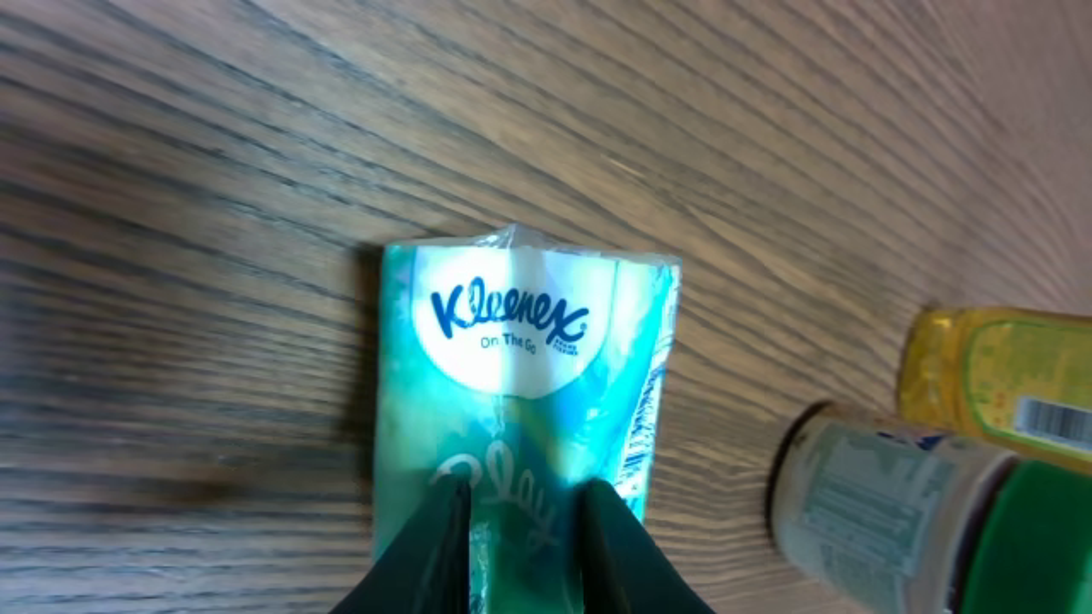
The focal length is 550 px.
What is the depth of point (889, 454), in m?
0.181
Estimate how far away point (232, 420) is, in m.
0.099
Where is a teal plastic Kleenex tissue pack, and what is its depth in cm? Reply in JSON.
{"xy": [529, 321], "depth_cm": 9.3}
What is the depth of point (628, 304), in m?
0.094
